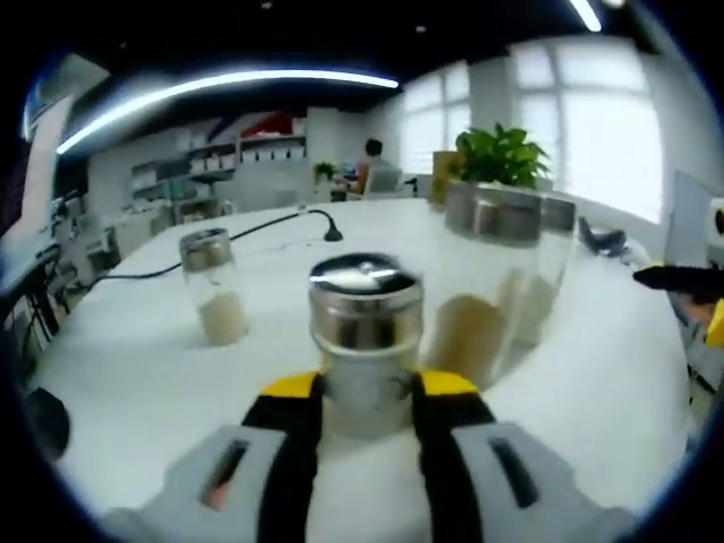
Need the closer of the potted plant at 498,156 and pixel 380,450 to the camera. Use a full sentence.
Between pixel 380,450 and the potted plant at 498,156, the nearer to the camera turns out to be pixel 380,450.

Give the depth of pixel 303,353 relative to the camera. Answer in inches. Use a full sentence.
Seen from the camera, pixel 303,353 lies at a depth of 6.5 inches.

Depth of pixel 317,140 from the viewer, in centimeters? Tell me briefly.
The range from the camera to pixel 317,140 is 440.3 centimeters.

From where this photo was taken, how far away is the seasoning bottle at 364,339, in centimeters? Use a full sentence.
The seasoning bottle at 364,339 has a depth from the camera of 7.2 centimeters.

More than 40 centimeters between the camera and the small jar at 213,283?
nope

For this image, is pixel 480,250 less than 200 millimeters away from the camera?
yep

